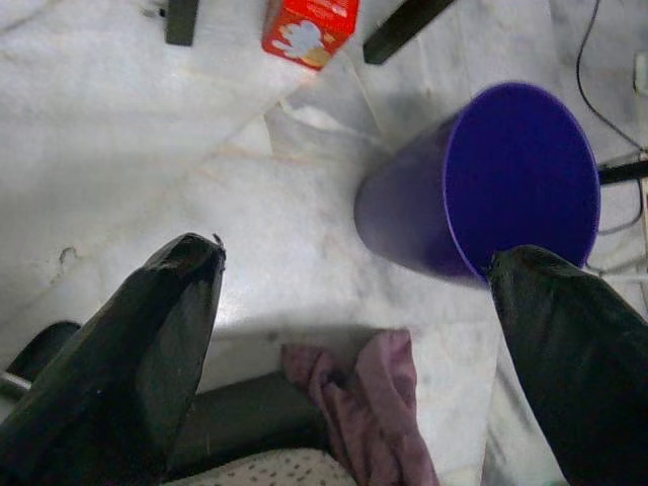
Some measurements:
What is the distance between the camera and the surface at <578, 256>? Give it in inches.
21.0
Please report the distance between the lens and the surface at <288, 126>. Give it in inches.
26.6
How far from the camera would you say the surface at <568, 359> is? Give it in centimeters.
7.1
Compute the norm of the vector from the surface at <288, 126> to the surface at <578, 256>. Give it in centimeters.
47.0
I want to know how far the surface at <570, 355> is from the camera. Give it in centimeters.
7.1
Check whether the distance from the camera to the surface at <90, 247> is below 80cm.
yes
